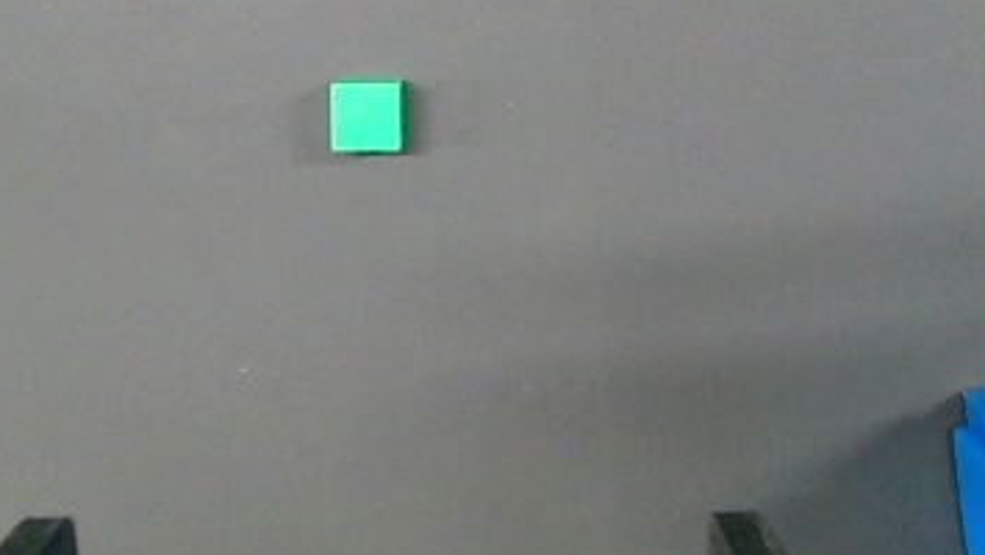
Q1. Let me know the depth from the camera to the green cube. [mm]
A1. 576 millimeters

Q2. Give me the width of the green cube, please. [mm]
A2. 39 millimeters

